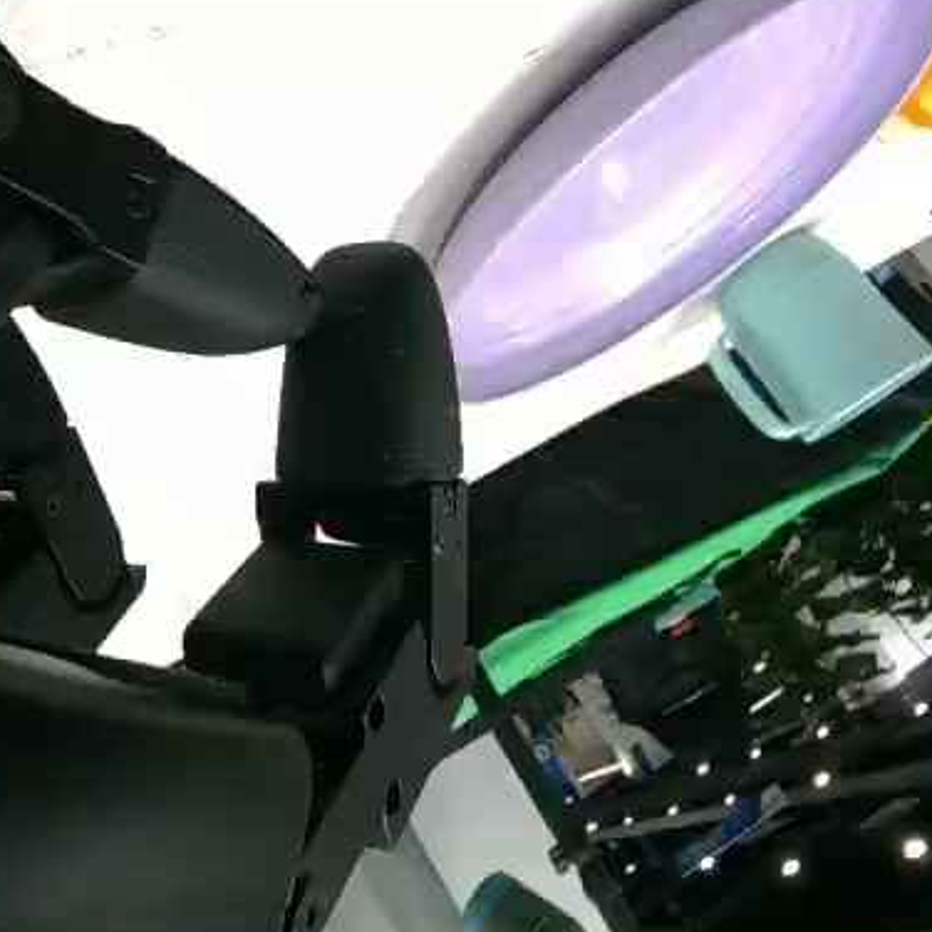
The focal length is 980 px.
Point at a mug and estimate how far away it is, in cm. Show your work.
Pixel: (806, 345)
Edges: (736, 408), (872, 281)
Span in pixels = sqrt((872 - 736)^2 + (408 - 281)^2) = 186 px
Real span: about 9.4 cm
Depth = focal length * real span / span in pixels = 980 * 9.4 / 186 = 49.5 cm
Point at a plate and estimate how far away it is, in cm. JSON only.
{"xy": [695, 132], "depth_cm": 32.8}
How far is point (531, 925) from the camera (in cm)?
125.2
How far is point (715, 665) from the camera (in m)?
3.19
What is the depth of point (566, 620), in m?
0.95
